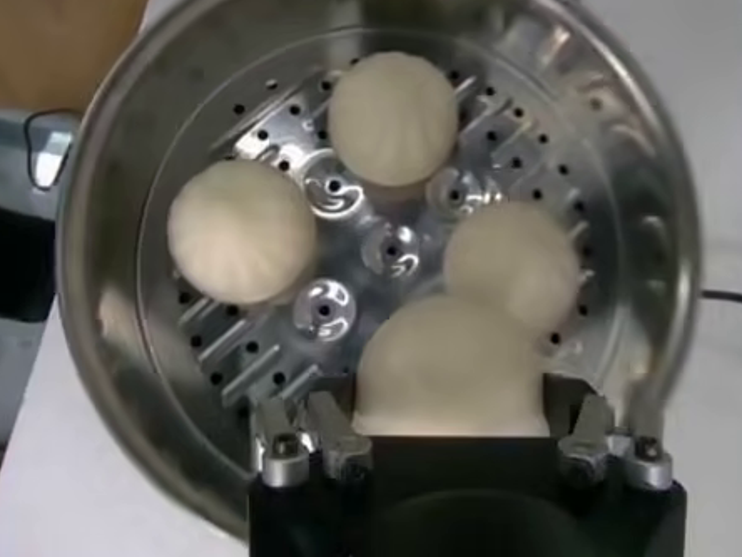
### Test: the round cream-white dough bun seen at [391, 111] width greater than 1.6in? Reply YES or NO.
YES

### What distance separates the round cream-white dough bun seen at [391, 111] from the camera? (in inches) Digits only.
11.5

